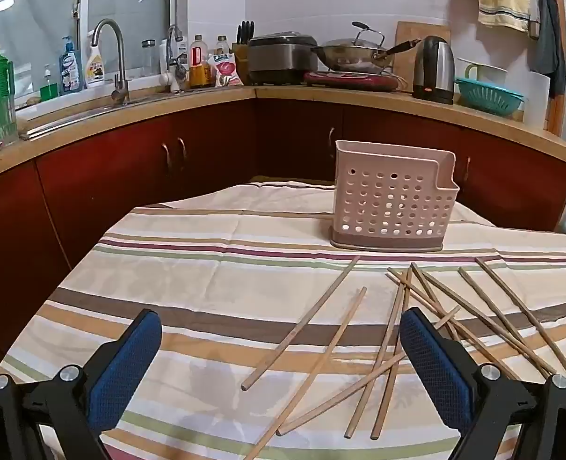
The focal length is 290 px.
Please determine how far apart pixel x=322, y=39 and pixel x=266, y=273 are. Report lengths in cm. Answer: About 140.1 cm.
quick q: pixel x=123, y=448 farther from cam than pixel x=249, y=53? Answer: No.
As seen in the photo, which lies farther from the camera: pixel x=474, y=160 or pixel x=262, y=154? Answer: Pixel x=262, y=154.
